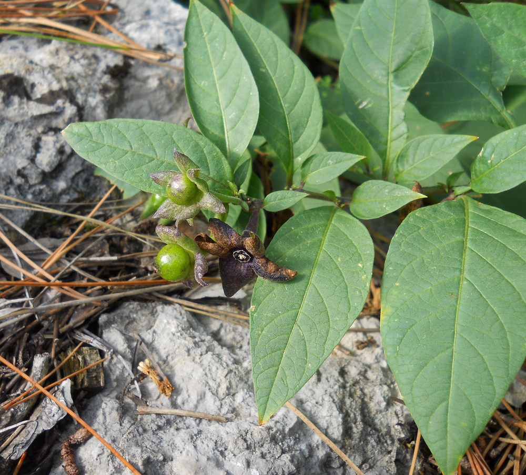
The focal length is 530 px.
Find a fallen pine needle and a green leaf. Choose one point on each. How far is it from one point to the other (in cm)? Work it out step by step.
Fallen pine needle: pixel (179, 413), depth ≈ 19.4 cm
Green leaf: pixel (307, 301), depth ≈ 18.8 cm
Difference in the image plane ≈ 6.2 cm
Depth difference = 19.4 - 18.8 = 0.6 cm
Straight-line distance = √(difference in the image plane² + depth difference²) = √(6.2² + 0.6²) = 6.2 cm
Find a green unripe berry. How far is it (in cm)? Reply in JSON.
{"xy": [173, 262], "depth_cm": 18.8}
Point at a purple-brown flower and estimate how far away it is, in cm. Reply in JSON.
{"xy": [239, 256], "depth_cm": 19.2}
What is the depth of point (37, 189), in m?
0.253
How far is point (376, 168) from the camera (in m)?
0.240
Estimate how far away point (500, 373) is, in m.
0.168
